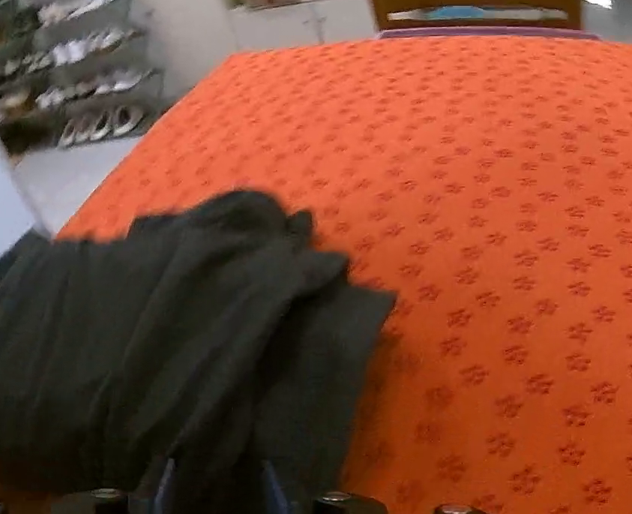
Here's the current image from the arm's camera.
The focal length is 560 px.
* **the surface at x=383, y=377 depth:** 0.8 feet
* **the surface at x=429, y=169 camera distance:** 1.2 feet
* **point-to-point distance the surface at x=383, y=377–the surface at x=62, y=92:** 9.3 feet
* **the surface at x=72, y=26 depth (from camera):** 7.7 feet
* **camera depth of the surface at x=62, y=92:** 8.5 feet
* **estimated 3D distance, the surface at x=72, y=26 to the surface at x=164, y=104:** 2.0 feet
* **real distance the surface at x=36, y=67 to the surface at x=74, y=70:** 0.7 feet
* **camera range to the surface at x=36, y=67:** 8.2 feet
